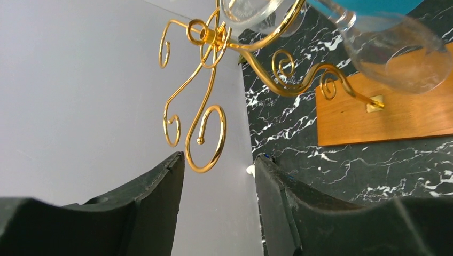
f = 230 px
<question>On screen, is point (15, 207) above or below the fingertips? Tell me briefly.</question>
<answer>Point (15, 207) appears below the fingertips in the shot.</answer>
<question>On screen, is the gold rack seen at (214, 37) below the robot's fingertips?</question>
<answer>No.</answer>
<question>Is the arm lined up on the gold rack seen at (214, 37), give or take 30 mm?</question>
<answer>Yes</answer>
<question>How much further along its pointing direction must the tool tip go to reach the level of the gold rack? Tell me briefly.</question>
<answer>Something like 119 mm.</answer>
